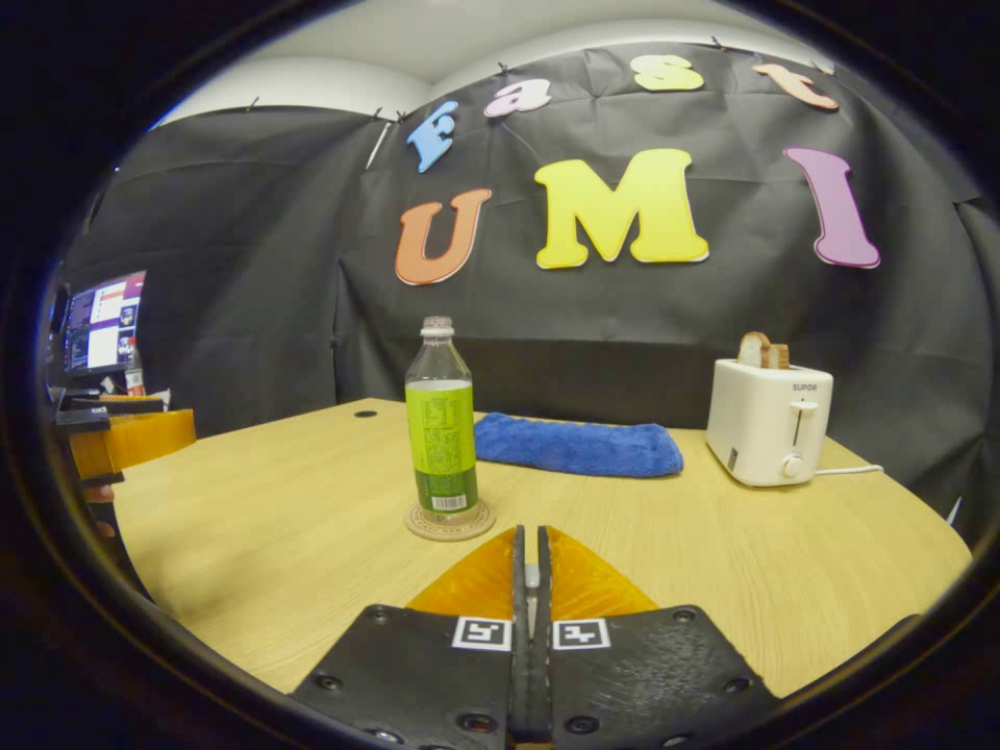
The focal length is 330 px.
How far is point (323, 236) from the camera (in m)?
0.873
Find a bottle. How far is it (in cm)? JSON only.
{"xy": [438, 381], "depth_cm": 25.3}
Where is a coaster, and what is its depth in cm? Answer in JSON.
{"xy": [424, 527], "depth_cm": 27.0}
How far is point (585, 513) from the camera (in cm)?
31.8
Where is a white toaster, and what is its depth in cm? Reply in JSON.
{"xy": [771, 402], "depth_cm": 31.5}
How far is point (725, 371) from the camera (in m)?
0.450
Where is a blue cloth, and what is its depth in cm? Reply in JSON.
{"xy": [577, 449], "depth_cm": 47.1}
